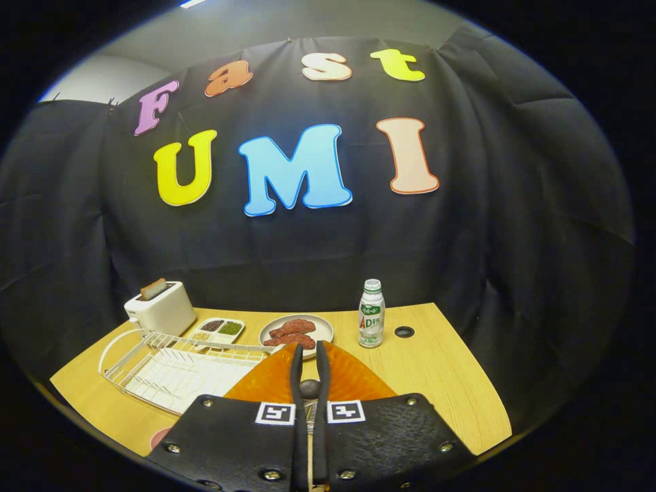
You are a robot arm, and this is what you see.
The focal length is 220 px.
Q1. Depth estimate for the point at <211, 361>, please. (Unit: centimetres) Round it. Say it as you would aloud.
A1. forty-four centimetres

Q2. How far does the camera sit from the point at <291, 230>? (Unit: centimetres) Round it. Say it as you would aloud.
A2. seventy centimetres

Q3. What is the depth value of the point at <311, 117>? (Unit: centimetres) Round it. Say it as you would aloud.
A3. sixty-two centimetres

